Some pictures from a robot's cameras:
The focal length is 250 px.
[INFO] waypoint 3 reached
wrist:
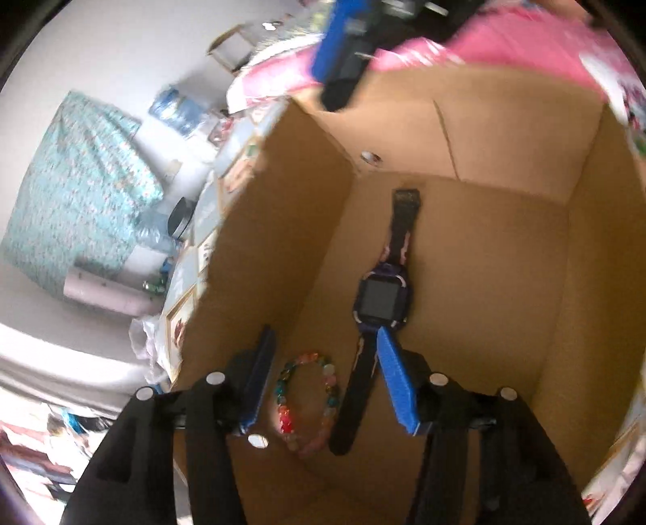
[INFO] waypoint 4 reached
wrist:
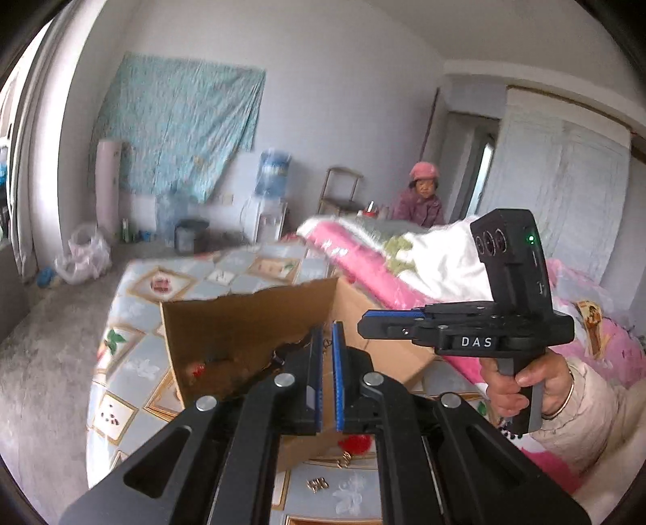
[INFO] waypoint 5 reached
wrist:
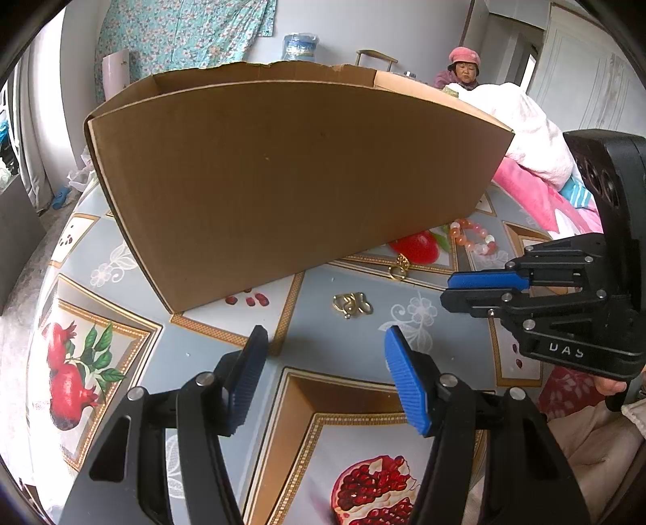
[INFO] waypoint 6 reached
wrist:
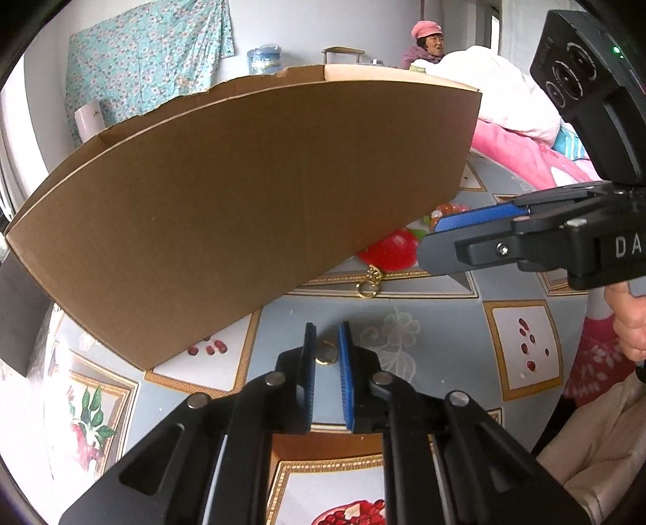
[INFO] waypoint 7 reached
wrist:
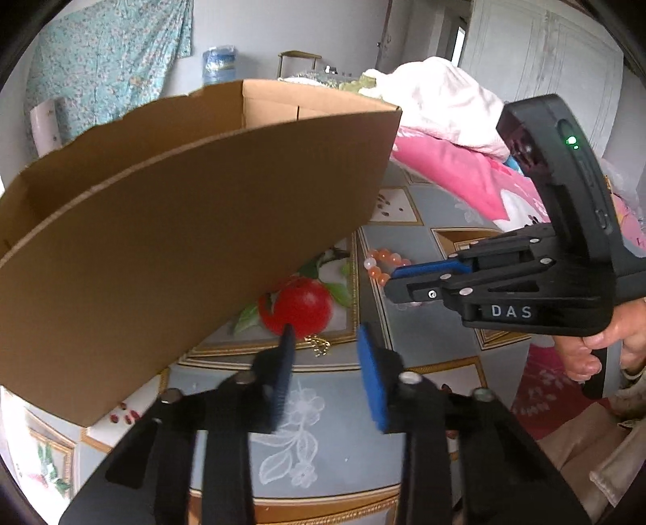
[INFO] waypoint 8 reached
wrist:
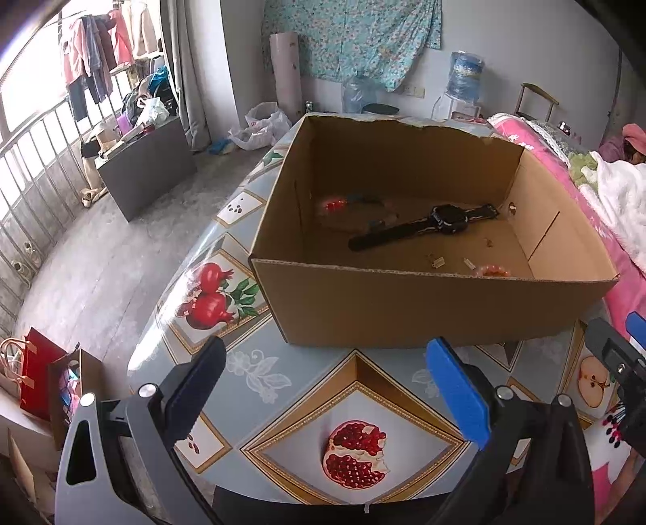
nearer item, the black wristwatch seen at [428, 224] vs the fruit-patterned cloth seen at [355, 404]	the fruit-patterned cloth
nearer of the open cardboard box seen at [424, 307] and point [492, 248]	the open cardboard box seen at [424, 307]
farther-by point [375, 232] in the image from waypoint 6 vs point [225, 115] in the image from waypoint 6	4.0 inches
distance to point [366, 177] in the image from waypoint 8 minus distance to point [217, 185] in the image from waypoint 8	-35.1 inches
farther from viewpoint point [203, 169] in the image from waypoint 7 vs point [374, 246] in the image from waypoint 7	point [374, 246] in the image from waypoint 7
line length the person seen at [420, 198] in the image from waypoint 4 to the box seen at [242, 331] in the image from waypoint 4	65.7 inches
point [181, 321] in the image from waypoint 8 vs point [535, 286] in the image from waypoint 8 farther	point [181, 321] in the image from waypoint 8
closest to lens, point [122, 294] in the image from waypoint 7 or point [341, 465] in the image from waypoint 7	point [122, 294] in the image from waypoint 7
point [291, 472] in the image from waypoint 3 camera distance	5.8 inches
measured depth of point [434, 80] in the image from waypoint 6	6.2 inches
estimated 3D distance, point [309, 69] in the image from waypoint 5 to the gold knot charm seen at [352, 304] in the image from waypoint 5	11.0 inches
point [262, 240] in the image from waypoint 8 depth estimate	5.4 inches
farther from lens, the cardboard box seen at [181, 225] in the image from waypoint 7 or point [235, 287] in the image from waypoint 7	point [235, 287] in the image from waypoint 7
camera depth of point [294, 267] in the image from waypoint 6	5.3 inches
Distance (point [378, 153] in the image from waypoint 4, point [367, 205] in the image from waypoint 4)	22.5 inches
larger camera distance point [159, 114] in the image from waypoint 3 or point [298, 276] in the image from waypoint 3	point [159, 114] in the image from waypoint 3
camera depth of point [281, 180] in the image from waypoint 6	3.7 inches
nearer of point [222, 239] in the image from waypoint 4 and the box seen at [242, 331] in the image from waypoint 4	the box seen at [242, 331] in the image from waypoint 4
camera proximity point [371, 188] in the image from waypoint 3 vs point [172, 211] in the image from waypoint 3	point [371, 188] in the image from waypoint 3
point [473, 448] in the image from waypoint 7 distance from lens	1.9 inches
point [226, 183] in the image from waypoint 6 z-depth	3.1 inches
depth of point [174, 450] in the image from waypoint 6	1.9 inches
